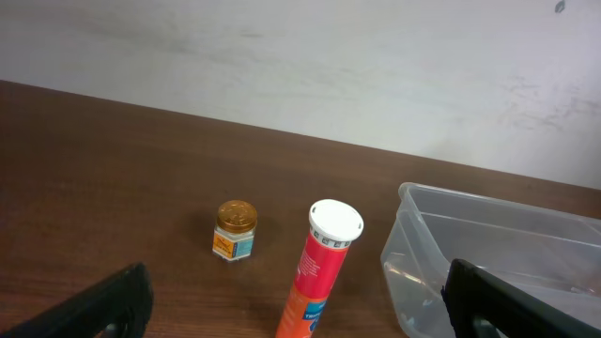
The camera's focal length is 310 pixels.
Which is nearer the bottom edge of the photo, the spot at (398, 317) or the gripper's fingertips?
The spot at (398, 317) is closer to the bottom edge than the gripper's fingertips.
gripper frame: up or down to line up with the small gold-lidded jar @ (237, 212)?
Move down.
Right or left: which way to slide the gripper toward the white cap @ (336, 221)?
Right.
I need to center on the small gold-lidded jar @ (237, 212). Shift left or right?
I'd say left.
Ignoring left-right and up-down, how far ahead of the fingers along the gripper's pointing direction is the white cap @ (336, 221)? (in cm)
7.8 cm in the pointing direction.
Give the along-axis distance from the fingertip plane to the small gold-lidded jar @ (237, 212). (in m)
Approx. 0.180 m.
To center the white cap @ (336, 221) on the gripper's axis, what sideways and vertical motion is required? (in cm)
Move the gripper 2.2 cm to the right and 3.4 cm down.
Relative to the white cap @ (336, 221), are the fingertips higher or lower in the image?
The fingertips are lower in the image.
